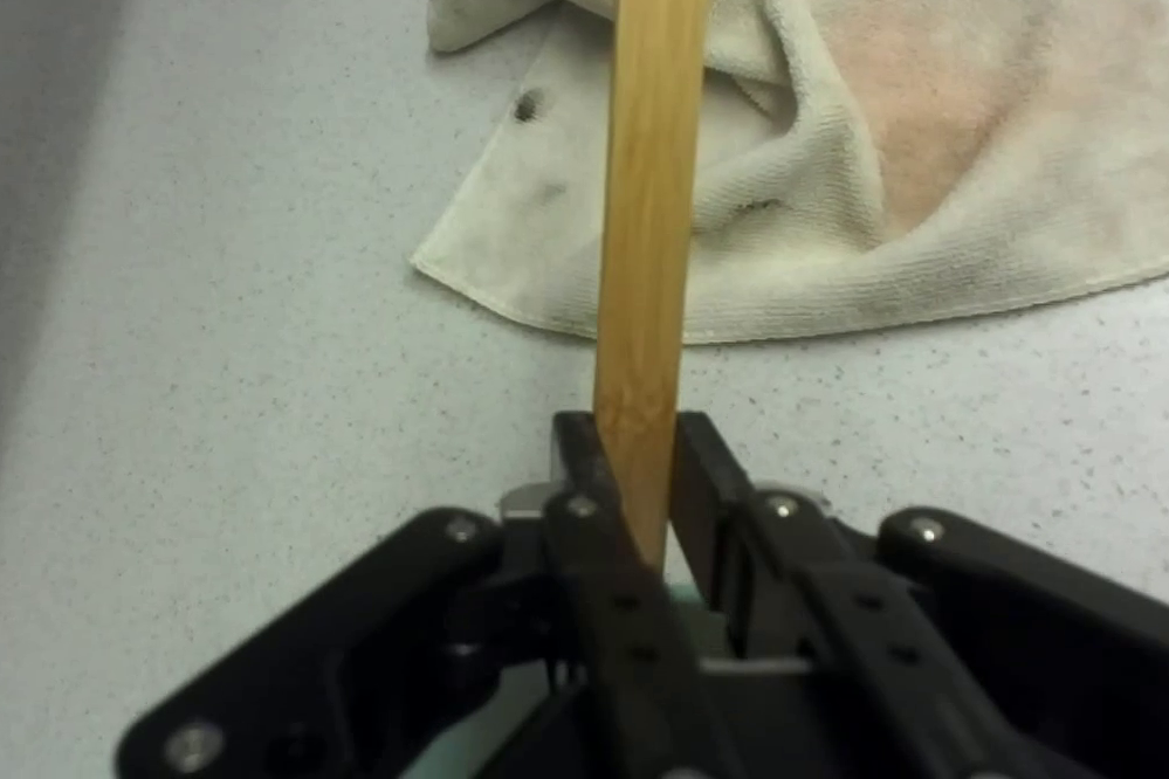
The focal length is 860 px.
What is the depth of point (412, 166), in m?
0.373
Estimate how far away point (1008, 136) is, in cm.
25.4
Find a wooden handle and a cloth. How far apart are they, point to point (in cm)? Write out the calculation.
Wooden handle: pixel (655, 67), depth ≈ 15.1 cm
Cloth: pixel (957, 160), depth ≈ 27.3 cm
Gap in the image plane ≈ 12.3 cm
Depth gap = 27.3 - 15.1 = 12.2 cm
Distance = √(gap in the image plane² + depth gap²) = √(12.3² + 12.2²) = 17.3 cm
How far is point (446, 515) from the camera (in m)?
0.122
